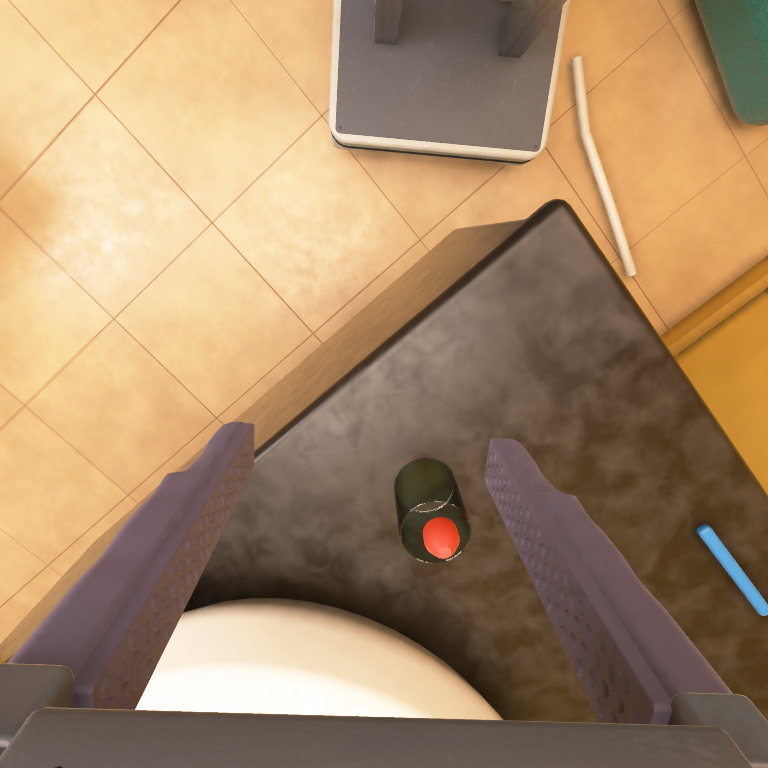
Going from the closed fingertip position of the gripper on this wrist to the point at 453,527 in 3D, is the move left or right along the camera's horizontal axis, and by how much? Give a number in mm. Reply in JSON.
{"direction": "right", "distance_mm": 70}

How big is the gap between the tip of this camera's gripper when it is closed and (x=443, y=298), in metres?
0.36

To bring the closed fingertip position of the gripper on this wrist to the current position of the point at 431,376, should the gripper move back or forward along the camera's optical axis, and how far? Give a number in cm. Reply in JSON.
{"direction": "forward", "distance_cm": 35.4}

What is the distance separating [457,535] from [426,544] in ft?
0.10

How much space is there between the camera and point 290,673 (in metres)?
0.47

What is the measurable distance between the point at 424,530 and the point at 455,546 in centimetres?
3.4

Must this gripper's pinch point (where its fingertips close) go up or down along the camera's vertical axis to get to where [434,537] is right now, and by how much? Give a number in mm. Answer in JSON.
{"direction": "down", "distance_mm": 119}

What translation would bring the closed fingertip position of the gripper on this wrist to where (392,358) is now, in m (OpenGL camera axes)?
(0.013, 0.051, -0.347)

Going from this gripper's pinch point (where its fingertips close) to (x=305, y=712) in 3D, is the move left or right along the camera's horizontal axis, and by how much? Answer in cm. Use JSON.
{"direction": "left", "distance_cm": 7.0}

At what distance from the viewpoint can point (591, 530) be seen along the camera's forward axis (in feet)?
0.37

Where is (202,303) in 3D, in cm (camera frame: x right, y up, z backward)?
(-57.8, 25.6, -151.4)

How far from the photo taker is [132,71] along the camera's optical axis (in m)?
1.32

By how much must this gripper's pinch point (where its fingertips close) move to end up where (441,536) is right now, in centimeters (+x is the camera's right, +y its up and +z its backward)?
(5.7, -11.8, -27.4)

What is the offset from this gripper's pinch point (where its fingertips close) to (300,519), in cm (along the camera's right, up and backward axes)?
(-9.6, -13.8, -40.1)

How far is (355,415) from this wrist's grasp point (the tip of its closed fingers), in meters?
0.37

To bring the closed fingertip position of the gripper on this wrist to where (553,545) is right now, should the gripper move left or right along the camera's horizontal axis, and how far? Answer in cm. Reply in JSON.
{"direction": "right", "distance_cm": 4.3}

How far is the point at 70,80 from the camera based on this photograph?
132.7 centimetres

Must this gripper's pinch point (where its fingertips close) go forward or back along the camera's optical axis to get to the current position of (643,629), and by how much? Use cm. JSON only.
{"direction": "back", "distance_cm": 8.2}

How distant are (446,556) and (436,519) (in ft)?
0.12

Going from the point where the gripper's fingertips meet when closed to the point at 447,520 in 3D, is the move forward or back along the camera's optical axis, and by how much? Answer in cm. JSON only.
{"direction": "forward", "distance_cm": 29.2}
